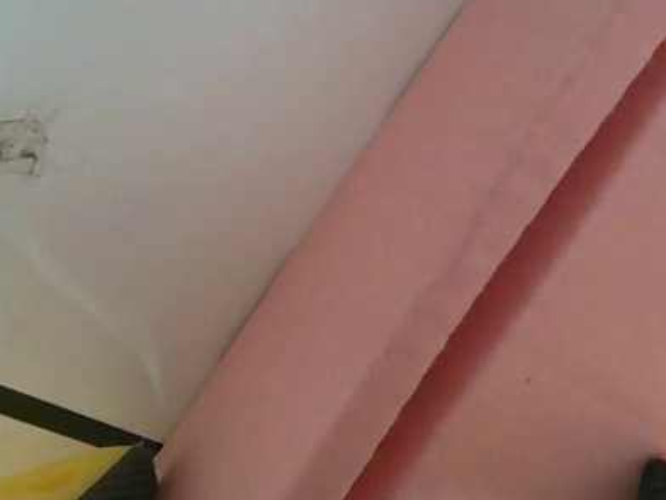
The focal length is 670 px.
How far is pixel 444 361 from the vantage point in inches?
2.78

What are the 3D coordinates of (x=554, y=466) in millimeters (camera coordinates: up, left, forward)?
(-26, -27, 79)

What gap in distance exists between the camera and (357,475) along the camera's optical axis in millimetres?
68

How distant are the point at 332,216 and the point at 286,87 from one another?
1.9 centimetres

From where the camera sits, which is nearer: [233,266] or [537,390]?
[537,390]

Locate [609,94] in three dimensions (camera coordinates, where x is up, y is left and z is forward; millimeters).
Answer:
(16, -28, 65)

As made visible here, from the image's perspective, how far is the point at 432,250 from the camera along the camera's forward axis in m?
0.069

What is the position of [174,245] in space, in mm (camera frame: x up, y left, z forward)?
(1, 22, 95)

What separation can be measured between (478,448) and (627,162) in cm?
3.5

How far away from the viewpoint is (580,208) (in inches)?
2.73

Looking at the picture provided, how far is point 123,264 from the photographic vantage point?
0.307 ft

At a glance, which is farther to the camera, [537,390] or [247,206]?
[247,206]

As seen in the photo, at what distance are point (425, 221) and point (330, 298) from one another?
0.016 meters

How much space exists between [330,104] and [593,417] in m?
0.054

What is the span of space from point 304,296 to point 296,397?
16 mm

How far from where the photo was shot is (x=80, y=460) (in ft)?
0.290

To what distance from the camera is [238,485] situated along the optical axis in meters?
0.075

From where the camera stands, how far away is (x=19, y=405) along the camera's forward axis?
96 millimetres

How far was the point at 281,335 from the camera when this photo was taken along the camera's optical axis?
0.286 ft

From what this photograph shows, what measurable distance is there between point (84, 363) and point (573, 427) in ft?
0.216

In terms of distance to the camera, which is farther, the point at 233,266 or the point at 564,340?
the point at 233,266
